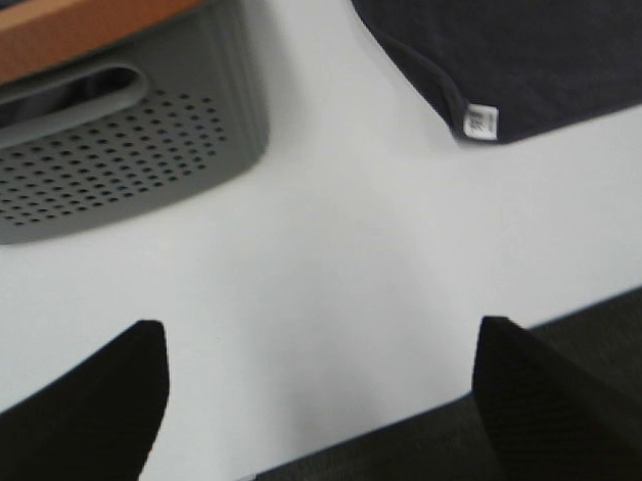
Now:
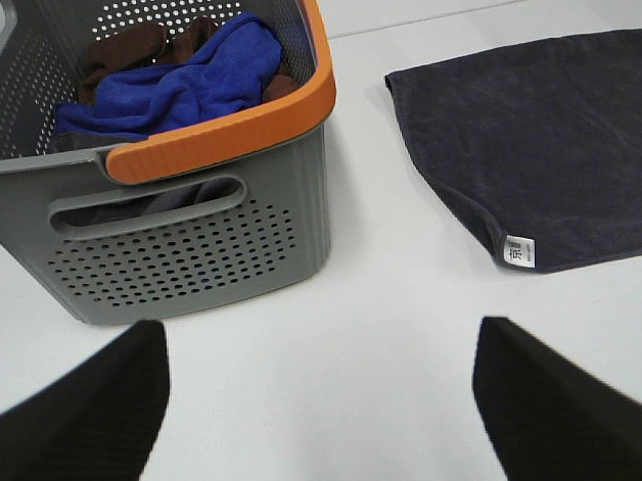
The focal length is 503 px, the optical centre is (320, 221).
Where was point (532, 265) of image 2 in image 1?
[493, 136]
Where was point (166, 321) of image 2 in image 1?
[86, 233]
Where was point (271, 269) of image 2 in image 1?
[201, 166]
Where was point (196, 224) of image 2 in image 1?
[91, 127]
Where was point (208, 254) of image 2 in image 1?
[117, 160]
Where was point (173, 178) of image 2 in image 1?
[40, 74]
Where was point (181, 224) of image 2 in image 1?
[70, 129]
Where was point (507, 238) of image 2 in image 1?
[468, 108]
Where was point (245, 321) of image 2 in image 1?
[179, 226]
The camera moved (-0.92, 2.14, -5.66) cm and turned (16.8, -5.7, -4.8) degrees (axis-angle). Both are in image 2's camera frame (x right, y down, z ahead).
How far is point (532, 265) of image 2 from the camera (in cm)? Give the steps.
Match in image 1: (493, 136)
Lens distortion: small
With the camera's turn undone = (493, 136) rotated by (-16.8, 5.7, 4.8) degrees = (551, 302)
Parallax in y = 302 - 265 = 37 px
Pixels from centre = 302 - 221 = 81 px
Depth = (focal length · move down - pixels from centre · move ahead) / parallax = (503 · 2.14 - 81 · (-5.66)) / 37 = (1076.42 - (-458.46)) / 37 = 1534.88 / 37 = 41.5 cm
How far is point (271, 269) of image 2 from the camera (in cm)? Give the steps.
Match in image 1: (201, 166)
Lens distortion: small
With the camera's turn undone = (201, 166) rotated by (-16.8, 5.7, 4.8) degrees = (251, 307)
Parallax in y = 307 - 269 = 38 px
Pixels from centre = 307 - 221 = 86 px
Depth = (focal length · move down - pixels from centre · move ahead) / parallax = (503 · 2.14 - 86 · (-5.66)) / 38 = (1076.42 - (-486.76)) / 38 = 1563.18 / 38 = 41.1 cm
